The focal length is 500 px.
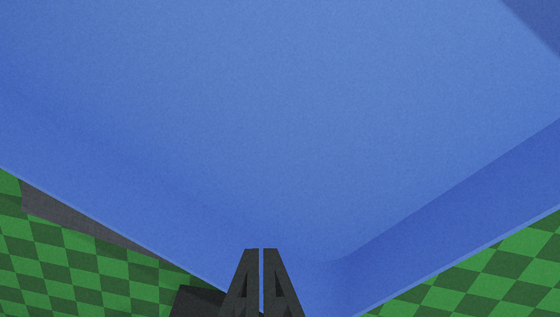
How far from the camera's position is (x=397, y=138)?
0.313 meters

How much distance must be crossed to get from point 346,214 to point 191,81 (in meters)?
0.144

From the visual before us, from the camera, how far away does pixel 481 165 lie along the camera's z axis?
317mm

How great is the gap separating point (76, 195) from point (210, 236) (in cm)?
9.7

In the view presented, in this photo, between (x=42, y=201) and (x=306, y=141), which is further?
(x=42, y=201)

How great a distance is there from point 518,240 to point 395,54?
17.9 centimetres

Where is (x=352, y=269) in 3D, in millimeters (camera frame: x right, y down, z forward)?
(54, 83, 375)

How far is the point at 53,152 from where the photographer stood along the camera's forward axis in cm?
32.2

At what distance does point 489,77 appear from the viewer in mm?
278

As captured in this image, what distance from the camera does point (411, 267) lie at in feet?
1.053

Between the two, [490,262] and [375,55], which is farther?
[490,262]

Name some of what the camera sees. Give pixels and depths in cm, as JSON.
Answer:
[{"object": "bin", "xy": [290, 131], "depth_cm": 32.1}]

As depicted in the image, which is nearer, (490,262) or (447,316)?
(490,262)

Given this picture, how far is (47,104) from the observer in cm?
33.6

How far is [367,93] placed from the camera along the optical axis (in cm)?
29.6

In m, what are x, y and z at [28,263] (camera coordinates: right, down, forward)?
(-0.235, 0.099, 0.472)

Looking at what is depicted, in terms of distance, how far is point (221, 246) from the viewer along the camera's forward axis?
364 millimetres

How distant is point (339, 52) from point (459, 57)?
2.56 inches
